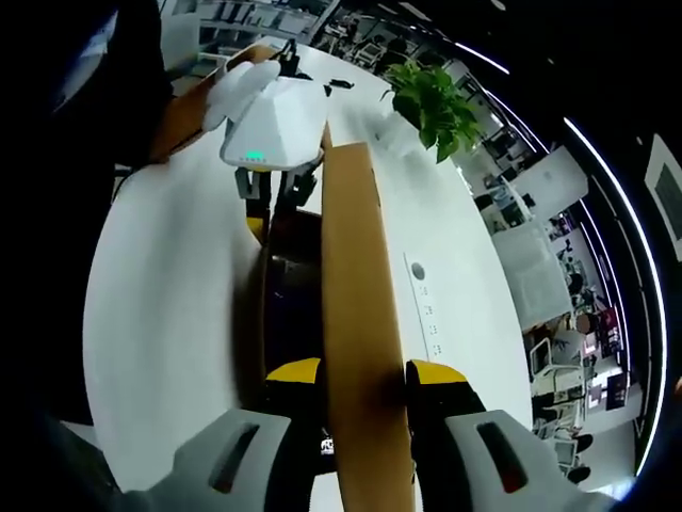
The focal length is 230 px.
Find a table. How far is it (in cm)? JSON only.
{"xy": [171, 277], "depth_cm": 21.4}
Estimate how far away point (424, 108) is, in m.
0.498
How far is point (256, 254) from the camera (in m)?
0.298
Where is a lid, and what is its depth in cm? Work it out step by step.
Pixel: (357, 267)
Opposite edges: (323, 322), (397, 316)
Size in pixels = √((397 - 323)² + (322 - 316)²) = 74 px
True size ≈ 4.1 cm
Depth = focal length × true size / size in pixels = 230 × 4.1 / 74 = 12.7 cm
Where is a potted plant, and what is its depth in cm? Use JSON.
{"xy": [432, 101], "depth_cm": 48.1}
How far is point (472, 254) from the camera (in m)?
0.671
